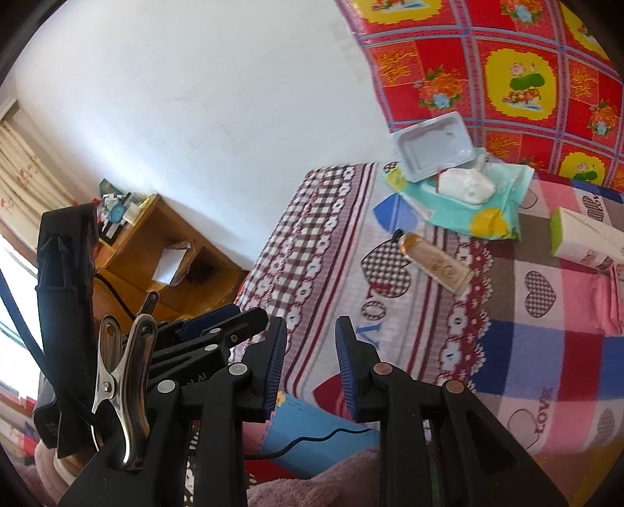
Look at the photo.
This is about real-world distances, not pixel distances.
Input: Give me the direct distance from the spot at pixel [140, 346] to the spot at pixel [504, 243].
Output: 34.7 cm.
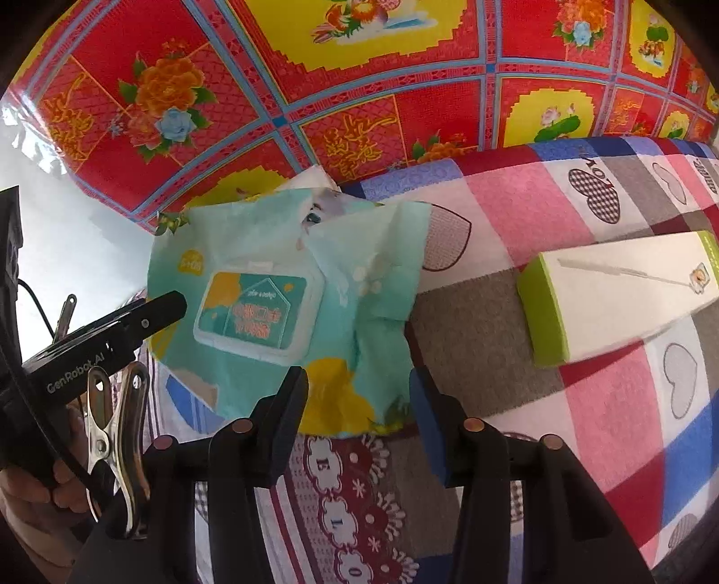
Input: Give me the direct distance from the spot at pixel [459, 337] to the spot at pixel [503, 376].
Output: 3.4 cm.
